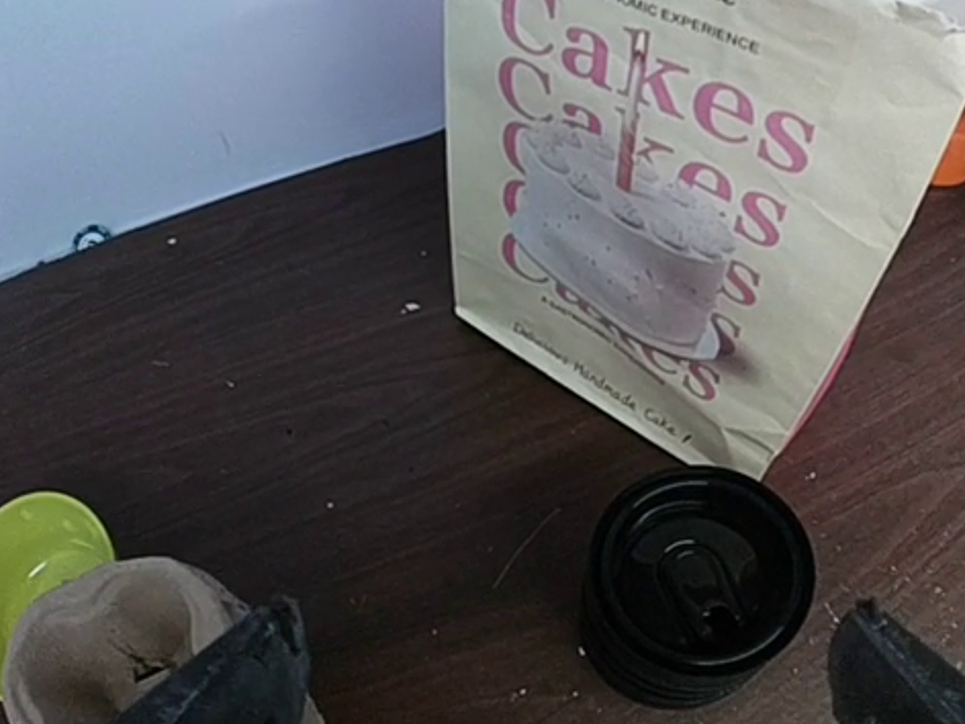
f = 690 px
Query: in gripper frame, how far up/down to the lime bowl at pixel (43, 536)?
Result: Down 14.5 cm.
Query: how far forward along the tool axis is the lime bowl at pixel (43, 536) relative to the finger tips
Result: 13.3 cm.
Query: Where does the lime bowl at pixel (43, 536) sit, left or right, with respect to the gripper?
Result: Left.
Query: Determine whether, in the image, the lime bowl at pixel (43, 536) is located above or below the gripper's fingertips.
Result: Above.
